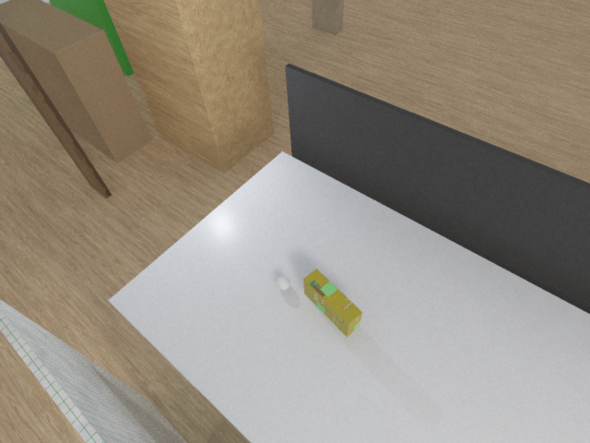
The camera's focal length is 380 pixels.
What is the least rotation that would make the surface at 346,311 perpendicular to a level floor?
About 89°
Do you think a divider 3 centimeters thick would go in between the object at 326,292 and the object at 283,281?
Yep
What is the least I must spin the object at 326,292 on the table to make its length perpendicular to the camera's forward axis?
About 49°
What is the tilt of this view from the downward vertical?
About 38°
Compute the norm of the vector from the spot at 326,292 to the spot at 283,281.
About 14 centimeters
